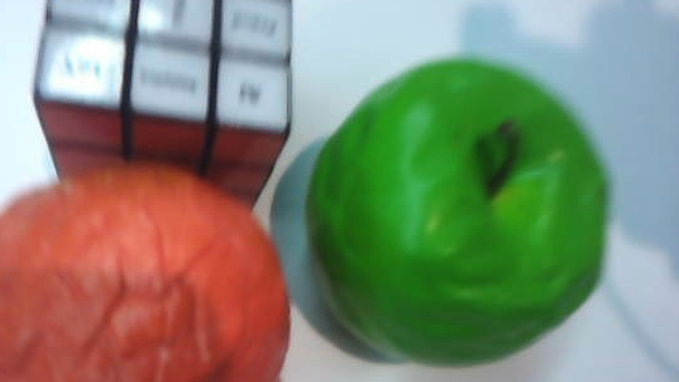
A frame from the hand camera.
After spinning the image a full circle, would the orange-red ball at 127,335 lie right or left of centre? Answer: left
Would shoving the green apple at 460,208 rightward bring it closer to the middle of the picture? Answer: no
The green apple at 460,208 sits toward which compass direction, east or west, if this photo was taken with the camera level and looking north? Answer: east
